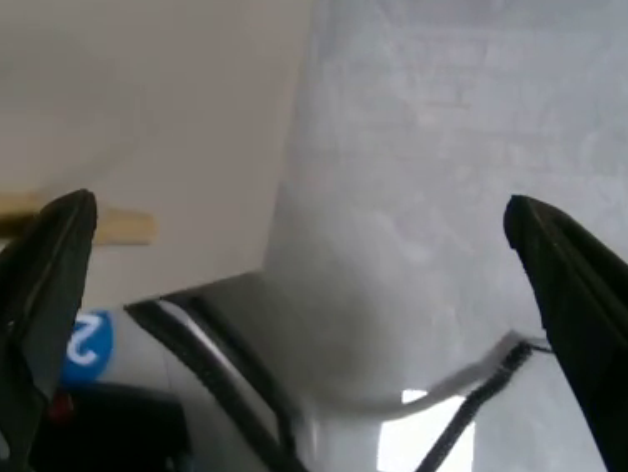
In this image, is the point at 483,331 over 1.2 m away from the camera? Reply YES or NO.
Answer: NO
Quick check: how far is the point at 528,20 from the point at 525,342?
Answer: 0.42 m
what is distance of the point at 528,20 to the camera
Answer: 0.73 m
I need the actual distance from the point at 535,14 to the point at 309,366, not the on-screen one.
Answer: 0.56 m
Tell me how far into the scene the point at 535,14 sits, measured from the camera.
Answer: 0.73 m
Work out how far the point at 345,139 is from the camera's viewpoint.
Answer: 0.76 m
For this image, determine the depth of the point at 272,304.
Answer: 0.77 m
